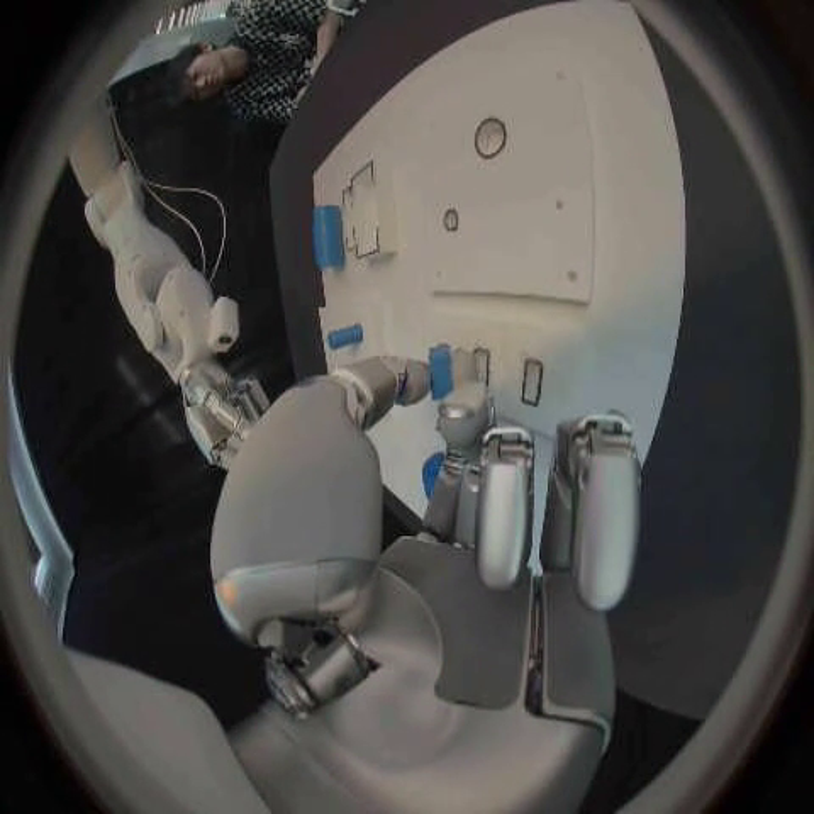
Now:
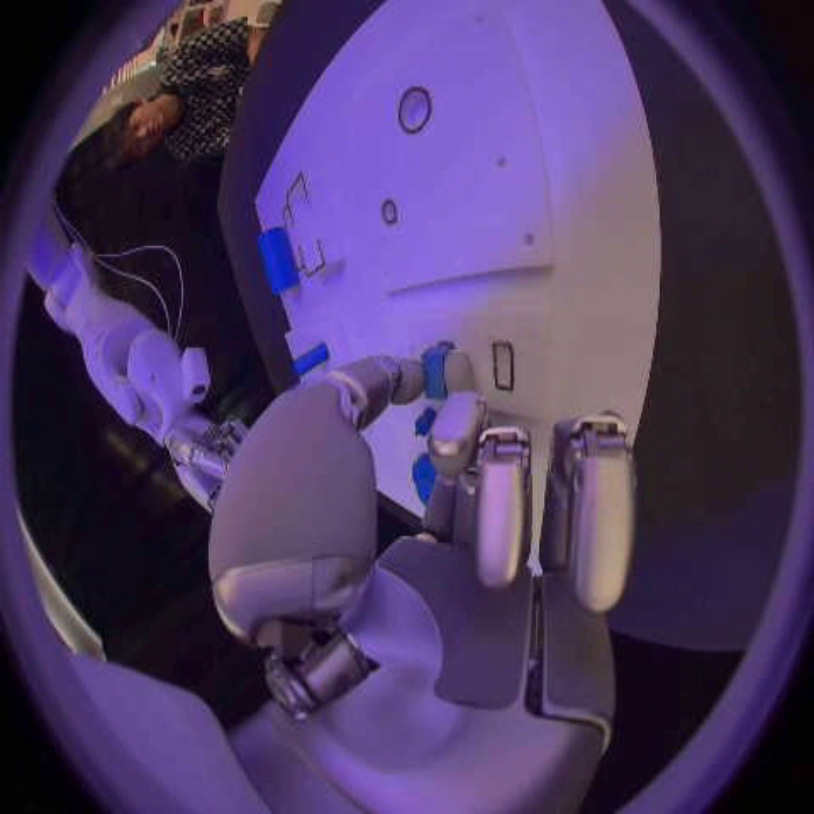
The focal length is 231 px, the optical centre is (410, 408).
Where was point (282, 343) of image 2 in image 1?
[314, 316]
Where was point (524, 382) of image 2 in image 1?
[549, 400]
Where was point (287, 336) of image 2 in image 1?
[320, 311]
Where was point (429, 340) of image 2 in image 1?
[466, 344]
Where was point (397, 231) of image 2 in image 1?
[455, 238]
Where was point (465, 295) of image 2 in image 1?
[507, 311]
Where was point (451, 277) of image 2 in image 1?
[499, 292]
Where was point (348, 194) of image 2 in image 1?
[413, 193]
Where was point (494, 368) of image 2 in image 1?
[523, 383]
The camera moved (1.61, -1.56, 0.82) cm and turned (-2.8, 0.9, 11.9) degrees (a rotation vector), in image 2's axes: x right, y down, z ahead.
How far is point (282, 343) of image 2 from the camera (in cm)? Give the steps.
In image 1: (314, 316)
Lens distortion: too large to triangulate
Estimated depth ≈ 31.3 cm
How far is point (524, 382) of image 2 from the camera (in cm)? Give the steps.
In image 1: (549, 400)
Lens distortion: too large to triangulate
Estimated depth ≈ 12.3 cm
